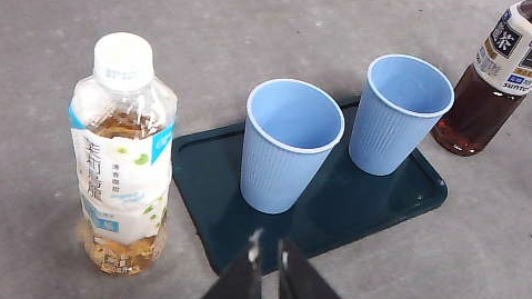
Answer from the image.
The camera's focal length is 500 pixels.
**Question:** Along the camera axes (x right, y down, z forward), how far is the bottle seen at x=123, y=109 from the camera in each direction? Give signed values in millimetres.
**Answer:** [-82, -14, 279]

